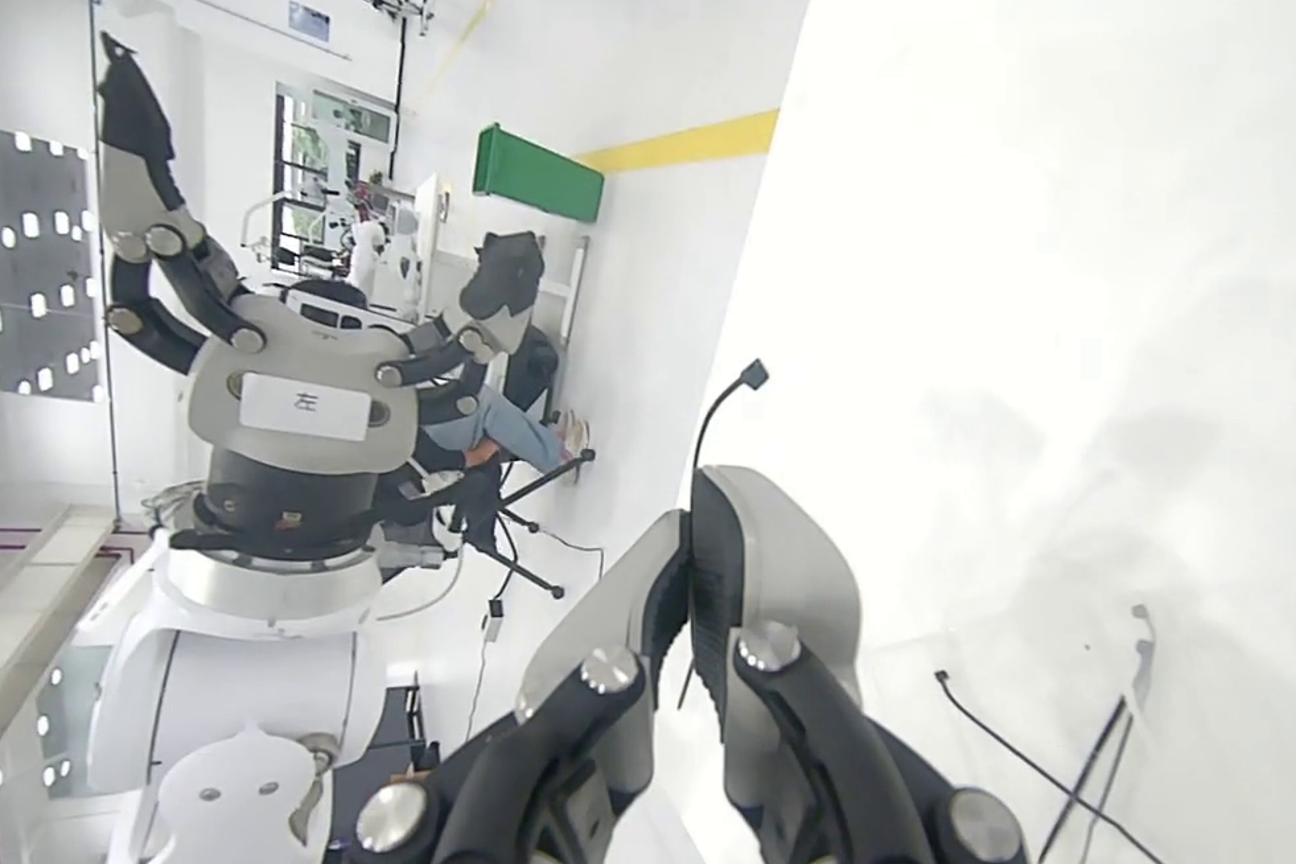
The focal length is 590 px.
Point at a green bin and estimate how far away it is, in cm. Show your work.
Position in the image: (515, 169)
Edges: (477, 157), (603, 190)
Apparent size = √((603 - 477)² + (190 - 157)²) = 130 px
Actual size ≈ 47.7 cm
Distance from the camera = focal length · actual size / apparent size = 590 · 47.7 / 130 = 216.5 cm
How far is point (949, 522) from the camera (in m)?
0.261
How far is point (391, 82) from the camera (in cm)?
570.1
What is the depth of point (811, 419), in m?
0.341
